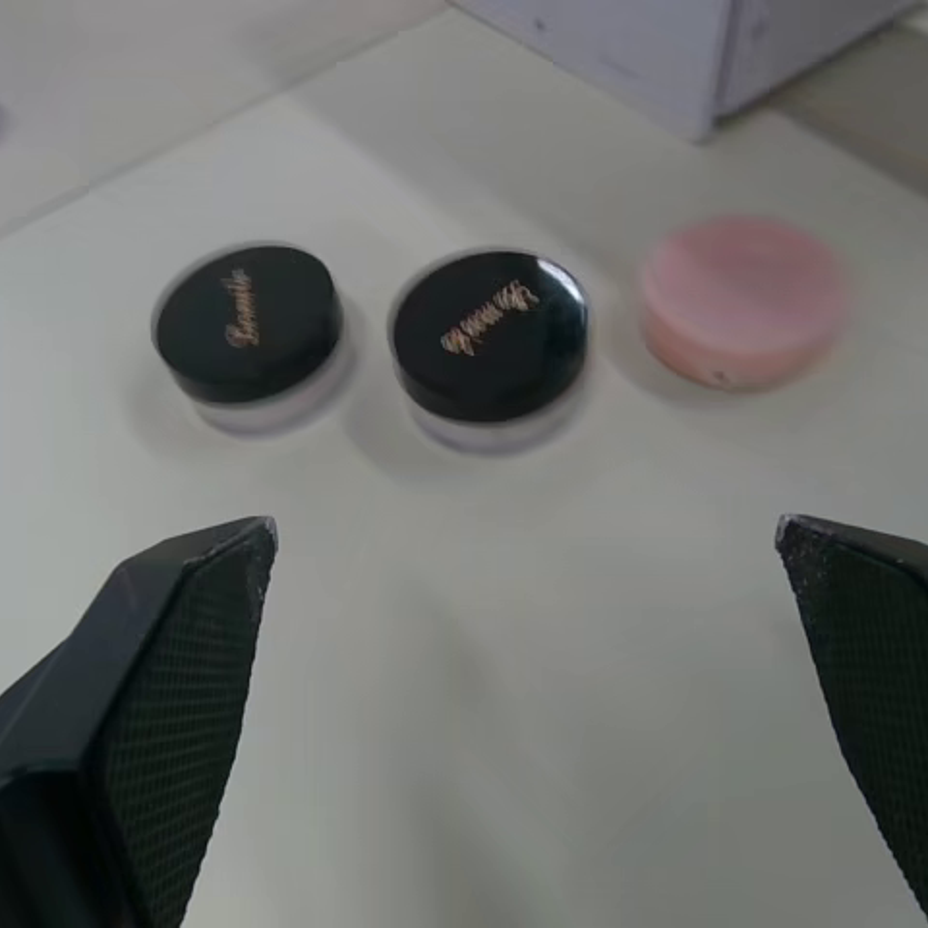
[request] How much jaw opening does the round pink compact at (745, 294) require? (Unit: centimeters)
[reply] Roughly 5.2 cm
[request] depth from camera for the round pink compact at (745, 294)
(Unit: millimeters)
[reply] Roughly 211 mm
